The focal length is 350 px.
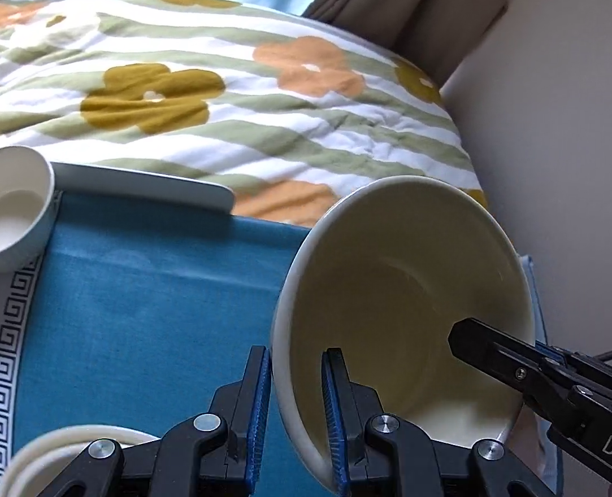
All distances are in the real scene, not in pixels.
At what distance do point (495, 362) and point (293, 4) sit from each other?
1.342m

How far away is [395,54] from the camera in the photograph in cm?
105.3

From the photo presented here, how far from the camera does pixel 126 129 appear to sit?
1.801 feet

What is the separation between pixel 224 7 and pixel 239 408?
107.9 centimetres

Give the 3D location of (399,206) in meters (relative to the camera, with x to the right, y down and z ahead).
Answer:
(0.032, -0.015, 0.116)

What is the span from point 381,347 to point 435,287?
35mm

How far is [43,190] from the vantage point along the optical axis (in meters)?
0.229

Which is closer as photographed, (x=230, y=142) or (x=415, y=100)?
(x=230, y=142)

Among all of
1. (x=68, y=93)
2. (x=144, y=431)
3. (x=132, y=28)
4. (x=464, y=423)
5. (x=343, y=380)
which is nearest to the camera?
(x=343, y=380)

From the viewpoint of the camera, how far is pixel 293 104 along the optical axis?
0.716 meters

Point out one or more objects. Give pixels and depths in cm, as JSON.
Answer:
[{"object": "blue cloth", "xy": [139, 331], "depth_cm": 24.4}, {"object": "cream bowl", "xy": [402, 314], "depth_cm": 14.2}]

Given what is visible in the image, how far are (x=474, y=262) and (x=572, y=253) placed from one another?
2.319ft

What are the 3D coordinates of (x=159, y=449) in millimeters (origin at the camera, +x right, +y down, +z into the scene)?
(-32, 43, 62)

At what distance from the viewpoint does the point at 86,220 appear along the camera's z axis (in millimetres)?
269

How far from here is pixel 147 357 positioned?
237mm

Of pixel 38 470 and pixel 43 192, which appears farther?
pixel 43 192

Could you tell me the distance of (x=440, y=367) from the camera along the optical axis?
5.61 inches

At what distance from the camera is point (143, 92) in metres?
0.597
